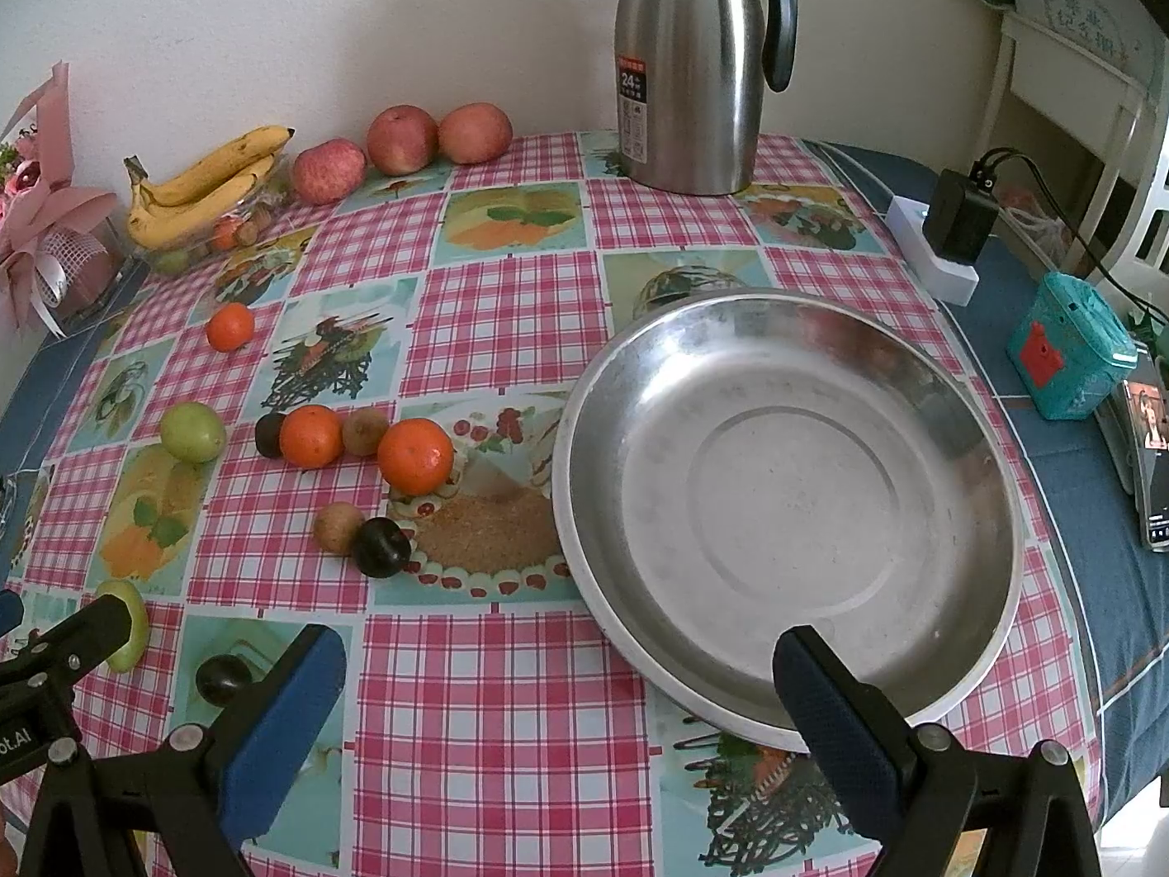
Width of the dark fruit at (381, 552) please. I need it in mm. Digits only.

25

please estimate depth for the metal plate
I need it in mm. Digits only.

231

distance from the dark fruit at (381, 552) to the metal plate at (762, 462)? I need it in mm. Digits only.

179

